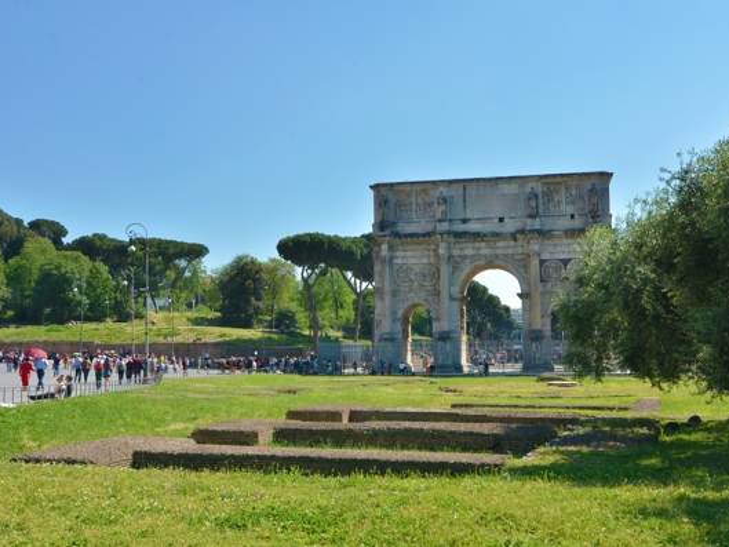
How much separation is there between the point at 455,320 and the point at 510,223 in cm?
658

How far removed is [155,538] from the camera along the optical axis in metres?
7.31

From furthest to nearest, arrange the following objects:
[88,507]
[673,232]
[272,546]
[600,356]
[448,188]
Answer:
[448,188] > [600,356] > [673,232] > [88,507] > [272,546]

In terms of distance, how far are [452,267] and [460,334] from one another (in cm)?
399

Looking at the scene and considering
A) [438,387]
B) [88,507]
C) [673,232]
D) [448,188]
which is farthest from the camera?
[448,188]

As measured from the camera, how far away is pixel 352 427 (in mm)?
14452

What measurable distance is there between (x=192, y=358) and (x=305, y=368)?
15844 millimetres

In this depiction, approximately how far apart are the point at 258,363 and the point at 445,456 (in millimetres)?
42278

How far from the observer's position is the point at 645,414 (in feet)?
64.8

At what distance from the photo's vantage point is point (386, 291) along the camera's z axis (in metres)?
50.0

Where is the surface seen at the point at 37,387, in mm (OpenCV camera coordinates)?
(-9237, 3236, 23526)

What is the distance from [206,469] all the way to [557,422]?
8.21 metres

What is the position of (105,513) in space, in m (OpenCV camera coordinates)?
(-2.54, 2.35, 8.14)

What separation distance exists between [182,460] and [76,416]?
763 cm

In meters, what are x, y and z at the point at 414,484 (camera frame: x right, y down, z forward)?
(0.57, 2.42, 9.48)

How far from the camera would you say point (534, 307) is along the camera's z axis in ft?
158

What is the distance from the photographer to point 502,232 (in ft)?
159

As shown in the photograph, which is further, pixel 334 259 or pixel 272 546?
pixel 334 259

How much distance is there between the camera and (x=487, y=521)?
7686mm

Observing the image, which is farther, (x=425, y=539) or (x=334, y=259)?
(x=334, y=259)

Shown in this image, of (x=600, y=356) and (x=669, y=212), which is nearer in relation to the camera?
(x=669, y=212)

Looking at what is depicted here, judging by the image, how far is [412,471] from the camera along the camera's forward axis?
10420 millimetres

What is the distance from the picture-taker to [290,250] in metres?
68.2
